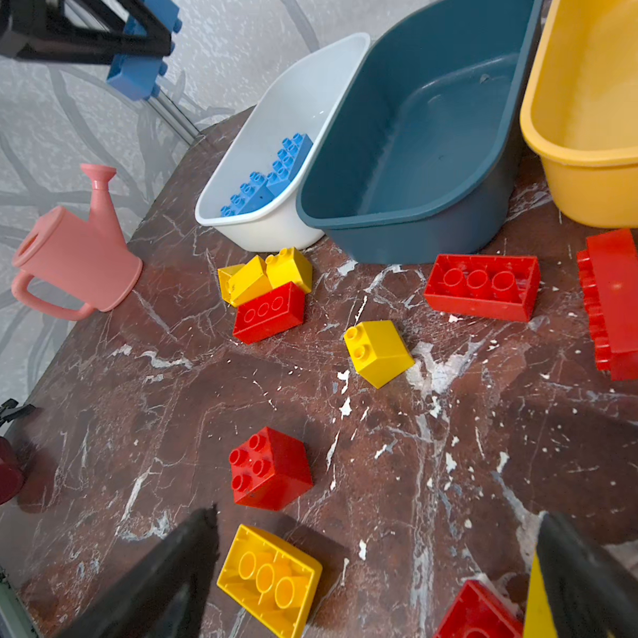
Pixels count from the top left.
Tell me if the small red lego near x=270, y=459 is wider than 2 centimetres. Yes
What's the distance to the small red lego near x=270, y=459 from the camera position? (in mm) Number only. 216
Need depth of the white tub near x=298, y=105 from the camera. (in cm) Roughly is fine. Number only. 47
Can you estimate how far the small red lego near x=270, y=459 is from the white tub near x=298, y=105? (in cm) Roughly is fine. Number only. 43
